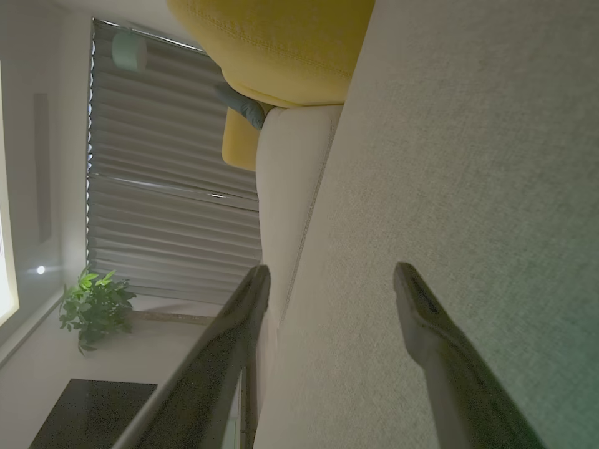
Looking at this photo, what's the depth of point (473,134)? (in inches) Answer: The depth is 5.9 inches.
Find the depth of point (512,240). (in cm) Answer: It's 11.9 centimeters away.
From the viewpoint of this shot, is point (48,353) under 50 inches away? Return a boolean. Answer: False
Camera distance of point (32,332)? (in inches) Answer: 125.6 inches from the camera.
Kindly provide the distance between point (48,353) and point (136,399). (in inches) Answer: Just about 41.7 inches.
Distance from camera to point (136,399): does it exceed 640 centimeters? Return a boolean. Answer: False
